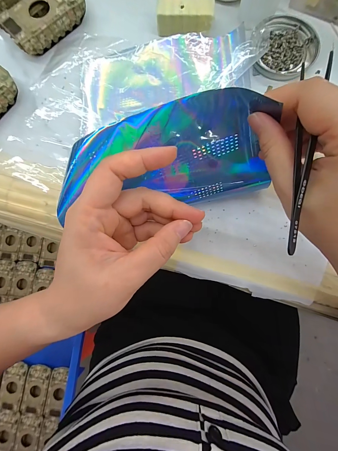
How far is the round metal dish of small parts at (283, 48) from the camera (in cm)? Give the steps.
Edges: (286, 14), (286, 81)
Physical span across the view ≈ 8.0 cm
Span in pixels = 81 - 14 = 67 px
Focal length ≈ 210 px
Depth = focal length · physical span / span in pixels = 210 · 8.0 / 67 = 25.1 cm
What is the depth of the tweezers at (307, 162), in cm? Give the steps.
Edges: (331, 50), (290, 255)
Physical span across the view ≈ 12.8 cm
Span in pixels = √((331 - 290)² + (255 - 50)²) = 209 px
Depth = focal length · physical span / span in pixels = 210 · 12.8 / 209 = 12.9 cm
